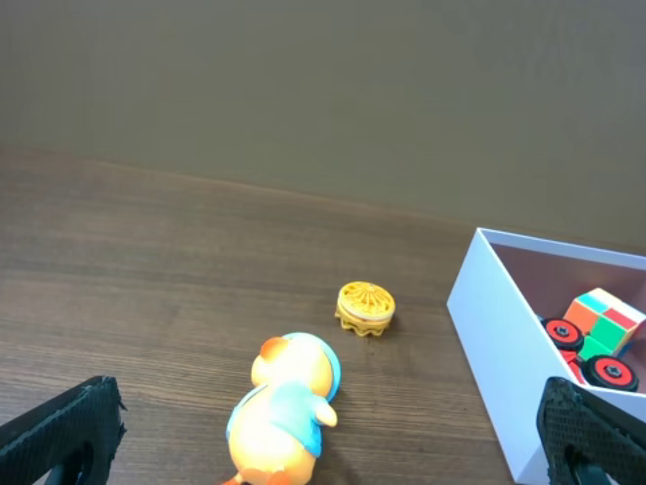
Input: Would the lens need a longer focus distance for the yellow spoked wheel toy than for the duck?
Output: yes
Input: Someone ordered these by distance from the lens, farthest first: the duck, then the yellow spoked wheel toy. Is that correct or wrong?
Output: wrong
